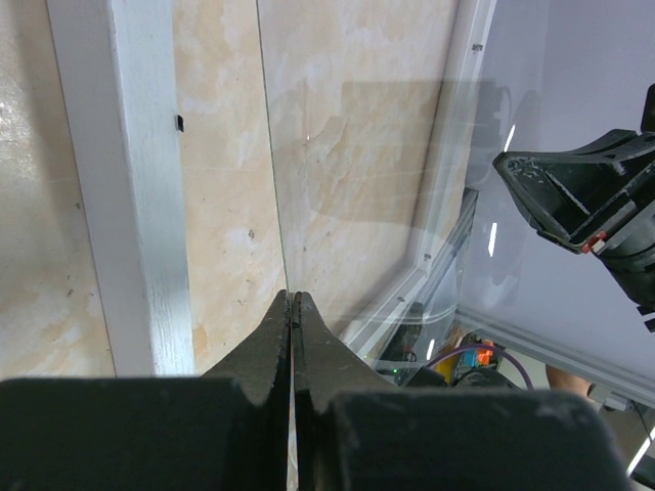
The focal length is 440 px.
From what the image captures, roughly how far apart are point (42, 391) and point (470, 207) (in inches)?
27.70

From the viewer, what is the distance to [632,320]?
706 mm

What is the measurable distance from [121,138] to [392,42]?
21.8cm

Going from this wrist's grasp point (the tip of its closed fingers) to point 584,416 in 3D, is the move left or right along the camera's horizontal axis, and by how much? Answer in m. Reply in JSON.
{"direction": "right", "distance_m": 0.030}

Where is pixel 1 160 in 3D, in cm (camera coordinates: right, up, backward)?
(-8.3, 2.2, -10.6)

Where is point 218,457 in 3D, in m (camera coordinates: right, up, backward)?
(-0.007, -0.015, -0.030)

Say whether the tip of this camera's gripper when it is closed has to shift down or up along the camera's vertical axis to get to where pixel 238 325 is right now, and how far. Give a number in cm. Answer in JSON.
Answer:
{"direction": "down", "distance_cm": 2.3}

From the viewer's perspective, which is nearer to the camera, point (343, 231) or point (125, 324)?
point (125, 324)

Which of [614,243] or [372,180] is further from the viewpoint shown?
[614,243]

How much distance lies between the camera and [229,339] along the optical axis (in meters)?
0.227

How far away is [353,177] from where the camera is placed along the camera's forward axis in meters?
0.293

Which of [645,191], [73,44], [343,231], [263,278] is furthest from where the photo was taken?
[645,191]

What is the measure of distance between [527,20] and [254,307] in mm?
458

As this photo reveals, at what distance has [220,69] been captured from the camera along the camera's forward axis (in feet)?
0.527

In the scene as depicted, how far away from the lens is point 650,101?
14.90 inches

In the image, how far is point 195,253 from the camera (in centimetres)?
18.2

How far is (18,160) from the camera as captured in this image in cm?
10.9

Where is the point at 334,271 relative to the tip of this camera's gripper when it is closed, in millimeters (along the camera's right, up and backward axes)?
(16, 1, -169)

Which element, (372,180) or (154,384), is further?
(372,180)

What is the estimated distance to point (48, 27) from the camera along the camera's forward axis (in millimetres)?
106

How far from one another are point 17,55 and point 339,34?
0.157 m

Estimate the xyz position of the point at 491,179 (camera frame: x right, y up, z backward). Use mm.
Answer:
(244, 99, -680)

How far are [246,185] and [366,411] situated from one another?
0.172 meters

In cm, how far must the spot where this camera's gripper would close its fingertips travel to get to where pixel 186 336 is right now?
4.1

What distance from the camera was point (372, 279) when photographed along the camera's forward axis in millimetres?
395

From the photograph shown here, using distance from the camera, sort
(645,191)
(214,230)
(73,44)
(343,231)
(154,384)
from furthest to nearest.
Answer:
(645,191) → (343,231) → (214,230) → (73,44) → (154,384)

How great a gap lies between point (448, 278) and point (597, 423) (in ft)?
2.247
